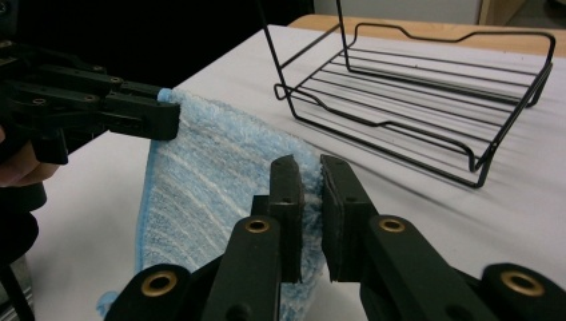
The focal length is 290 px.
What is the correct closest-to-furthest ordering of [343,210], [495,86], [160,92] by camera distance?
[343,210] → [160,92] → [495,86]

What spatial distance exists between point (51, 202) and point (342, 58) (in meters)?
0.424

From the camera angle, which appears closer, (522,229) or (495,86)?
(522,229)

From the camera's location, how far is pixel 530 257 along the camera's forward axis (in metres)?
0.174

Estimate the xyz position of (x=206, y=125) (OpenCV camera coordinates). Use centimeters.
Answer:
(-4.4, -2.0, 16.6)

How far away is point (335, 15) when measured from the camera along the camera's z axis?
1641 mm

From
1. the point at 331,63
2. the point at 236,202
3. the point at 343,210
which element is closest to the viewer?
the point at 343,210

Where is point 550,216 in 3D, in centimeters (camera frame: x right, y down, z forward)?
(17.4, 3.6, 18.7)

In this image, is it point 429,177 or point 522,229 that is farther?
point 429,177

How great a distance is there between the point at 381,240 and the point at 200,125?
0.428 feet

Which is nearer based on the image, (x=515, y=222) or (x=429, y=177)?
(x=515, y=222)

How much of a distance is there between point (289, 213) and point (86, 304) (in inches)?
10.12

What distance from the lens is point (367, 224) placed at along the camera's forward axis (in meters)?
0.070

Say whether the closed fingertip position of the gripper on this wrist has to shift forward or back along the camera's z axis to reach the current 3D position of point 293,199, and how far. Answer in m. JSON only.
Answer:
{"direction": "back", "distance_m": 0.035}

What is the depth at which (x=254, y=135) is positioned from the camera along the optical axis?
0.146 metres

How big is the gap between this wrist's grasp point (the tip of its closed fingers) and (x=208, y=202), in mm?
74

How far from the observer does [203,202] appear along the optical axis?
0.166 meters

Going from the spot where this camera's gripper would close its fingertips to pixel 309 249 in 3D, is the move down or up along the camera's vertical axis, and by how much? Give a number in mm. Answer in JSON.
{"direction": "down", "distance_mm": 24}

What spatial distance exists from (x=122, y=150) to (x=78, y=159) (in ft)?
0.254

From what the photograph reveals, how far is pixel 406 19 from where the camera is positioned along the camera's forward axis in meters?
1.405

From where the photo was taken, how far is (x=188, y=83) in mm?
498

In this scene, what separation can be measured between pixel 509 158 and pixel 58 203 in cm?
47.4

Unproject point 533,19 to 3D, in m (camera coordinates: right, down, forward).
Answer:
(1.180, -0.661, 1.358)

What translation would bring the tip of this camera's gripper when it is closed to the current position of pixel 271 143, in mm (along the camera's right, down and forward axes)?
(-14, -14, 25)

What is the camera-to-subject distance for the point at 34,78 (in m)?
0.175

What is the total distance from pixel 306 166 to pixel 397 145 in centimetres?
18.4

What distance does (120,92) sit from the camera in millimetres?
183
